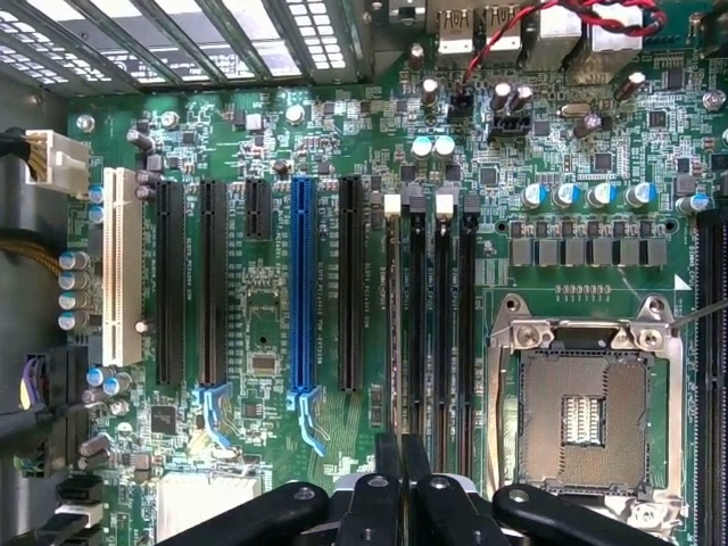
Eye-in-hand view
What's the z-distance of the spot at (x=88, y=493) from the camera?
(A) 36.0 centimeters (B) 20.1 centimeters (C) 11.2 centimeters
(B) 20.1 centimeters

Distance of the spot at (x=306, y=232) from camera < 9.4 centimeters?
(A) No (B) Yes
(A) No

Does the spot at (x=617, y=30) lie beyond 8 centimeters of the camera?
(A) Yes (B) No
(A) Yes

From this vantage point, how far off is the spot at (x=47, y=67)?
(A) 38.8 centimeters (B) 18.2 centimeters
(B) 18.2 centimeters

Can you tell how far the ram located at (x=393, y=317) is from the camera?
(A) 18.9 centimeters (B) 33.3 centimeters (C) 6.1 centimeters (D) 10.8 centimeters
(A) 18.9 centimeters

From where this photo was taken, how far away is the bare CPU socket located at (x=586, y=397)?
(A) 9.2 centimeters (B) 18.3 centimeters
(B) 18.3 centimeters

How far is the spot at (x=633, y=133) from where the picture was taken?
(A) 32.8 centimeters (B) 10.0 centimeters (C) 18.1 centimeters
(C) 18.1 centimeters

